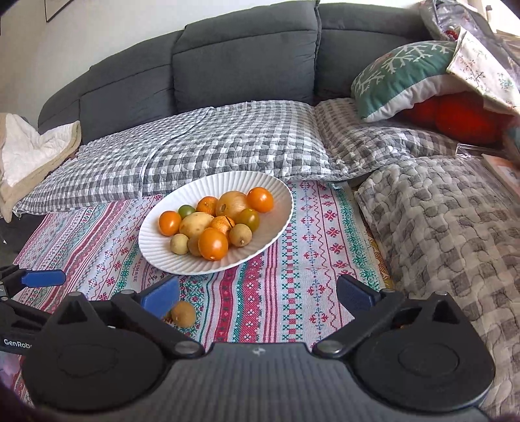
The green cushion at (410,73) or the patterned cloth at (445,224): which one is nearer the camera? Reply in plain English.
Looking at the green cushion at (410,73) and the patterned cloth at (445,224), the camera sits closer to the patterned cloth.
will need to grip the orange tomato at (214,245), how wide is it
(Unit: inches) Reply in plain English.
The orange tomato at (214,245) measures 1.4in across.
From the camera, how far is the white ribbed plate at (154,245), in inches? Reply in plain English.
The white ribbed plate at (154,245) sits 11.5in from the camera.
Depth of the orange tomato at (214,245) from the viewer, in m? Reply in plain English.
Measured from the camera, the orange tomato at (214,245) is 0.251m away.
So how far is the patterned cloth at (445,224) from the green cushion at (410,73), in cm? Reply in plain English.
The patterned cloth at (445,224) and the green cushion at (410,73) are 30.8cm apart.
